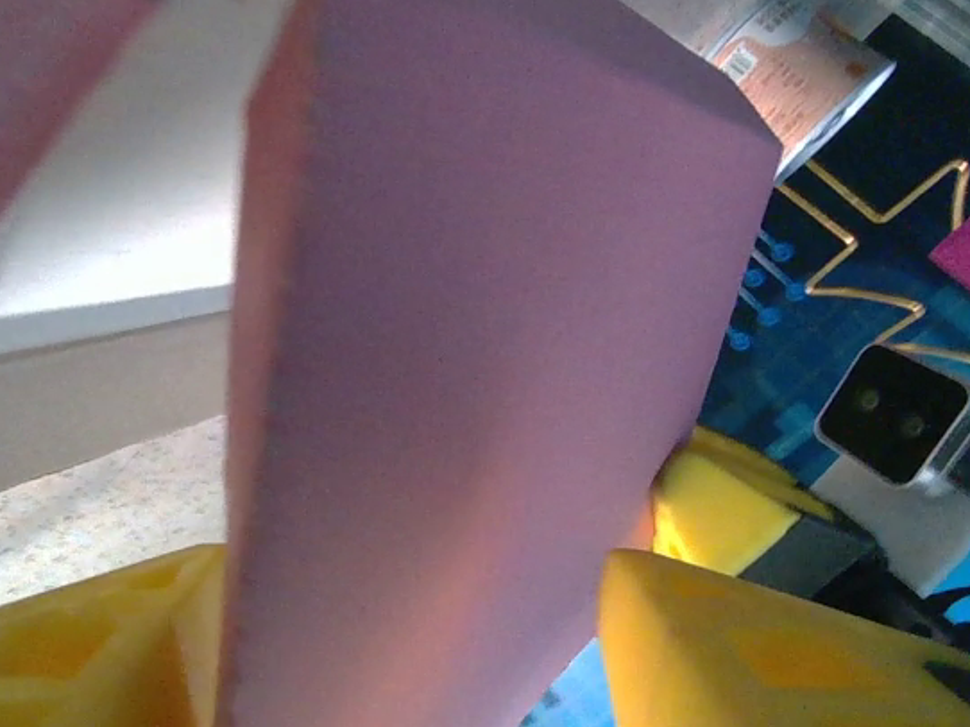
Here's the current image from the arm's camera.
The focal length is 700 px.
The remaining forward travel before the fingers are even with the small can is 26.7 centimeters.
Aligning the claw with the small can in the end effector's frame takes 17.4 centimeters to the right and 3.3 centimeters up.
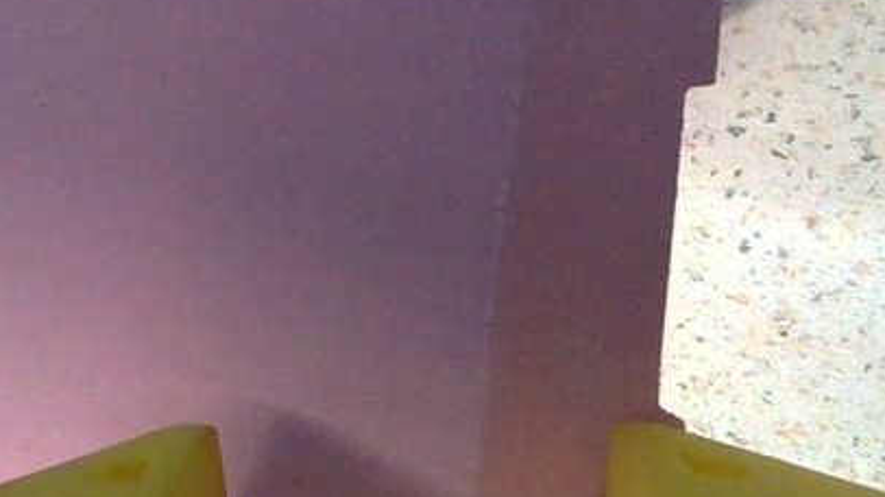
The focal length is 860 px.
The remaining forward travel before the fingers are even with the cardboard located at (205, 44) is 3.5 centimeters.
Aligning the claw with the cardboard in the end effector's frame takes 2.6 centimeters to the left and 3.6 centimeters up.
